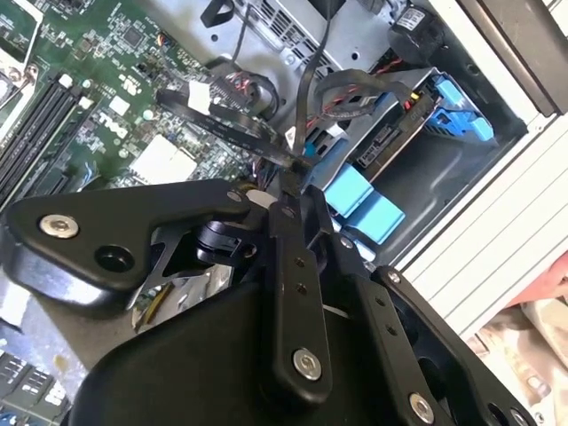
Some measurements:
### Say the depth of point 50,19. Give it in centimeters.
27.7 centimeters

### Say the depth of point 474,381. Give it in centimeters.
8.3 centimeters

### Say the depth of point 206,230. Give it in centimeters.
10.5 centimeters

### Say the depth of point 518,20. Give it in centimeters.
18.1 centimeters

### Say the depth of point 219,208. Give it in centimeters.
10.4 centimeters

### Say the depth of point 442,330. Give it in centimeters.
9.9 centimeters

